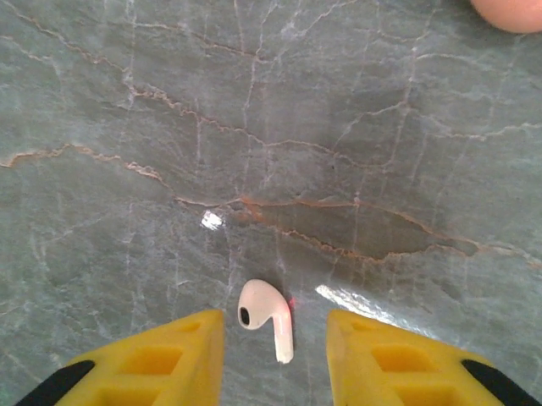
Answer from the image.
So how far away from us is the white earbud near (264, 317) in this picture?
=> Close to 108 mm.
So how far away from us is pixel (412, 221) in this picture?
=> Close to 99 mm.
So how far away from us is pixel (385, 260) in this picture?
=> Close to 104 mm.
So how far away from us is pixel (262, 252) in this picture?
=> Close to 114 mm.
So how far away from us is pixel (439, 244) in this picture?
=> Close to 98 mm.
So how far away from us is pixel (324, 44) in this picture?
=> Close to 95 mm.
